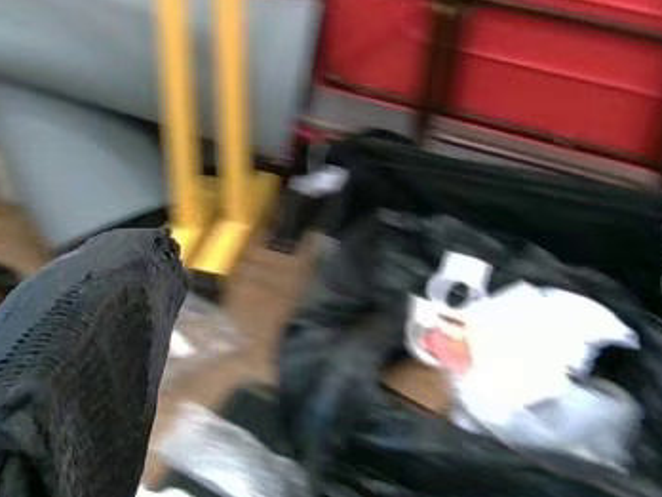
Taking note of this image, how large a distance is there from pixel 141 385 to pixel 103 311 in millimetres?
16

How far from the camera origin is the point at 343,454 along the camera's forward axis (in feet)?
2.893

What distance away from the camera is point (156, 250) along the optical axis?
95 mm

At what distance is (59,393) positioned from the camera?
71 mm

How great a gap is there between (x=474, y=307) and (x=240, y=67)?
0.487 meters

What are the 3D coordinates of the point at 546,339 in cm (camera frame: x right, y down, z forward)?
(25.9, 10.8, 93.9)

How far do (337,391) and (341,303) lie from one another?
0.400 feet

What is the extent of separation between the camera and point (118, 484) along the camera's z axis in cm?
8.5

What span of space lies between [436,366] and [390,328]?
0.103 metres

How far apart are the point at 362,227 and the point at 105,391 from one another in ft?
3.090

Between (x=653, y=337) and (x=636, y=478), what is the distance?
0.545 ft

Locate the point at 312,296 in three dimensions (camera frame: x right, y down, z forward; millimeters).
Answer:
(-21, 55, 936)

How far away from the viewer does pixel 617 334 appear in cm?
90.1

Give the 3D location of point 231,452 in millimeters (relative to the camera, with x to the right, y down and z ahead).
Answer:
(-129, 261, 1035)

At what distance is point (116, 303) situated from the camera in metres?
0.082

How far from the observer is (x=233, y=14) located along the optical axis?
107.5cm

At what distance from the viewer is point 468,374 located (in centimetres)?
96.1

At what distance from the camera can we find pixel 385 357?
36.92 inches
